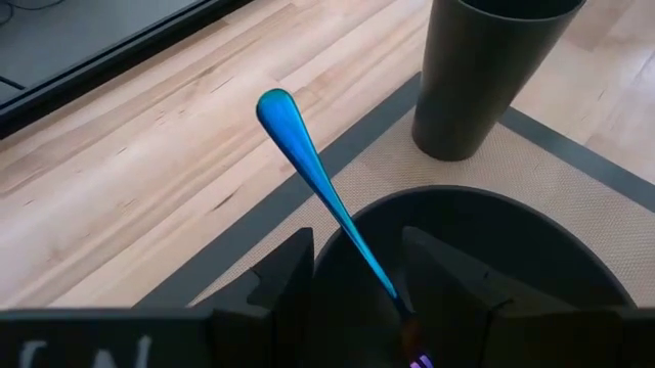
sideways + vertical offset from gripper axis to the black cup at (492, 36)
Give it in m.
Right: 0.074 m, then up: 0.071 m

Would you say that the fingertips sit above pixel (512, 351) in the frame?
Yes

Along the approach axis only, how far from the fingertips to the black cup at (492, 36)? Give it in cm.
9.1 cm

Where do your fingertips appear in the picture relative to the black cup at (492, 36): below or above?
Below

